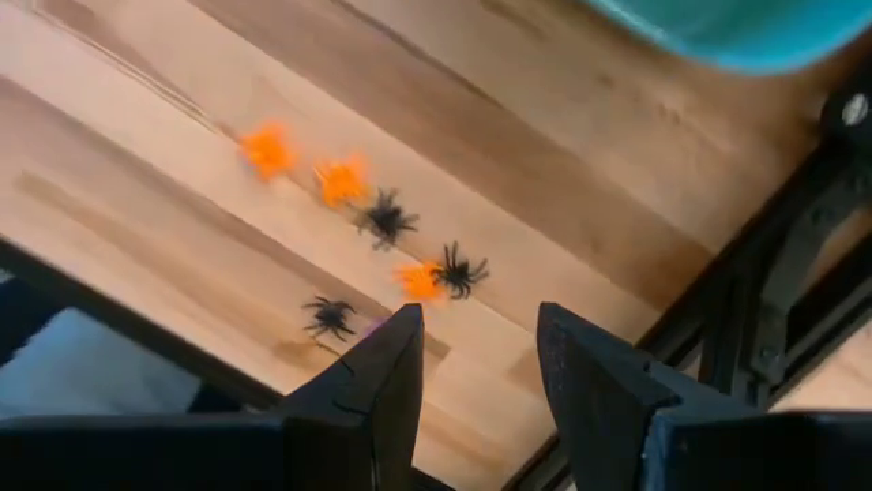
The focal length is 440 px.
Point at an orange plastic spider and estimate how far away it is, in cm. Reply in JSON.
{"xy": [341, 172], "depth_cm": 24.2}
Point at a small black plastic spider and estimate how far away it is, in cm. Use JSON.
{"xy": [331, 314], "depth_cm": 27.2}
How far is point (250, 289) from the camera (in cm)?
27.1
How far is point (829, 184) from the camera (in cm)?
20.7
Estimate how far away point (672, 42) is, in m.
0.163
